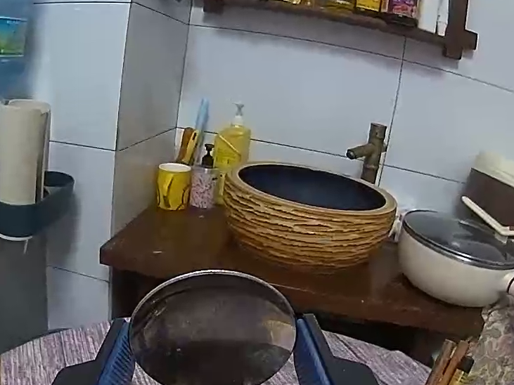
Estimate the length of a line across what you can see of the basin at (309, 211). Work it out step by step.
Actual size ≈ 34.3 cm
Edges: (221, 197), (384, 240)
Size in pixels = √((384 - 221)² + (240 - 197)²) = 169 px
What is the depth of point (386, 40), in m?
1.018
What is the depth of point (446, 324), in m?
0.734
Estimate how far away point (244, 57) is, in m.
1.112
